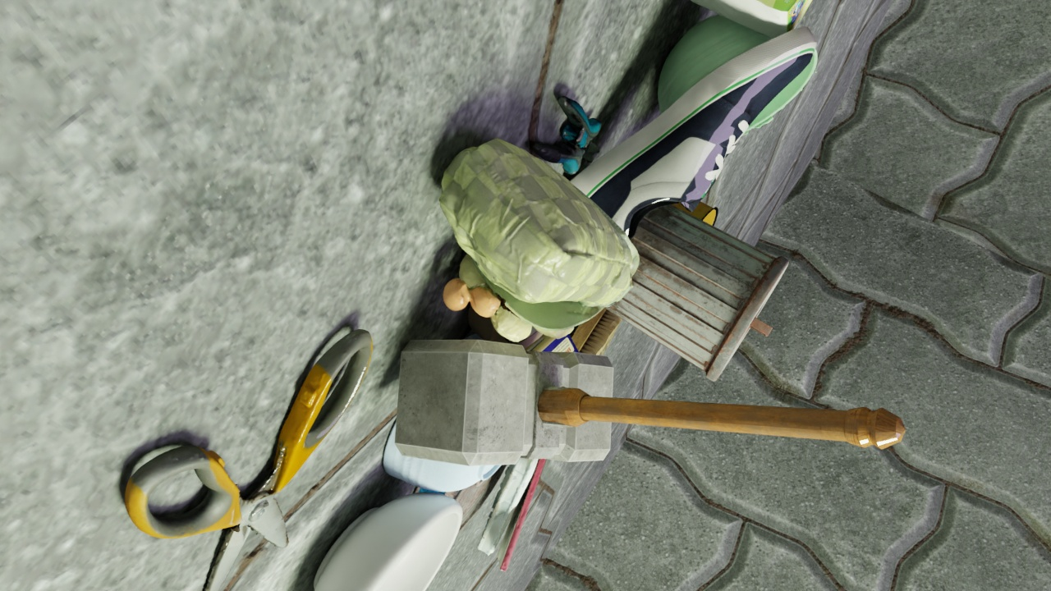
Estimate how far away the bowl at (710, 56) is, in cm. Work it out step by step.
Endpoints: (670, 53), (786, 105)
Real size ~ 12.1 cm
Apparent size = sqrt((786 - 670)**2 + (105 - 53)**2) = 127 px
Focal length ~ 750 px
Depth = focal length * real size / apparent size = 750 * 12.1 / 127 = 71.5 cm
